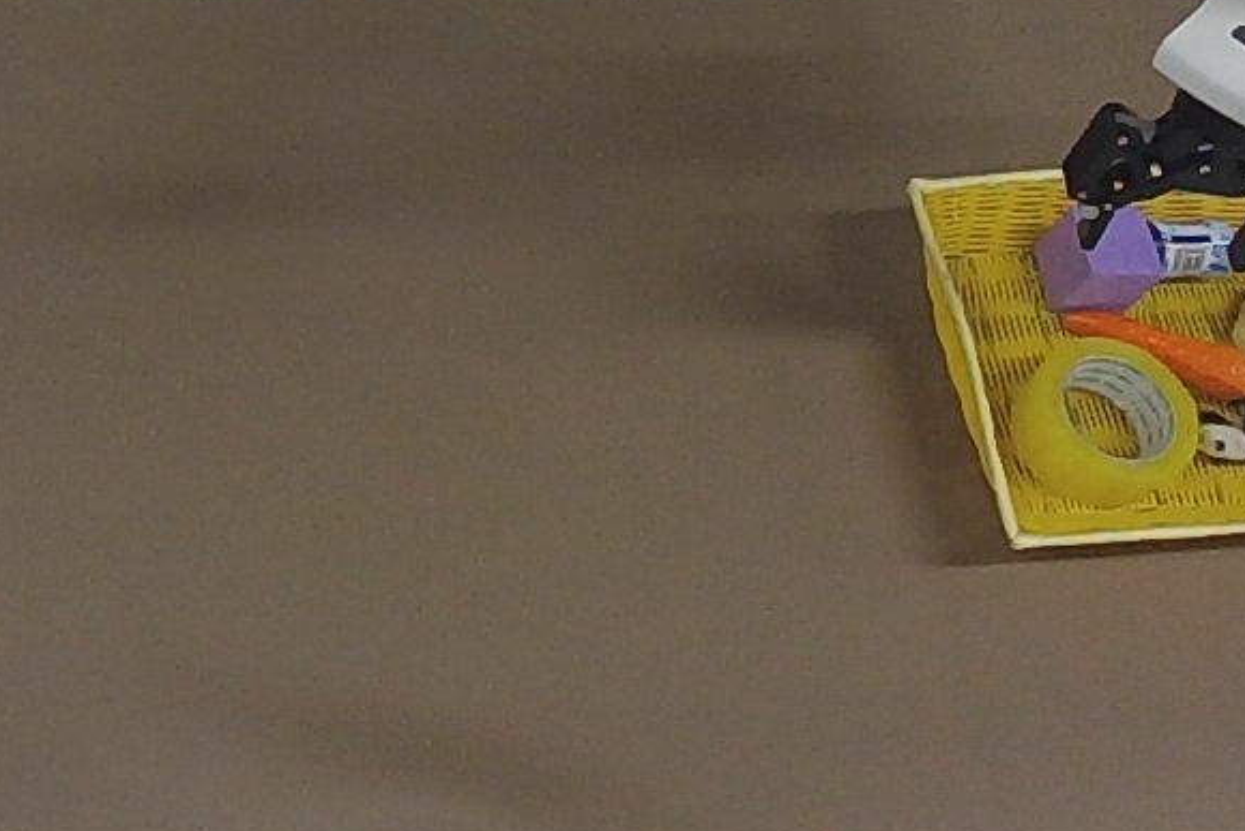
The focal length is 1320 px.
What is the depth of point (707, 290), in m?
1.047
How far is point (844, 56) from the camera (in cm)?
119.8
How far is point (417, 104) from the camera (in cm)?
116.4
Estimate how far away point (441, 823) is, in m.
0.801
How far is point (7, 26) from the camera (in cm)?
121.4
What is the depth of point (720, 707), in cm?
85.6
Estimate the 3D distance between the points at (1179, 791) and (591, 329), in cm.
48.3
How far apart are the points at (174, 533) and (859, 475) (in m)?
0.492
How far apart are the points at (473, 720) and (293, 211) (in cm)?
43.3
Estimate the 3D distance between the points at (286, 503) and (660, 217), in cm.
38.8
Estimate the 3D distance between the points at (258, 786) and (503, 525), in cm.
23.7
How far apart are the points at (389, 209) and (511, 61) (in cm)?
20.1
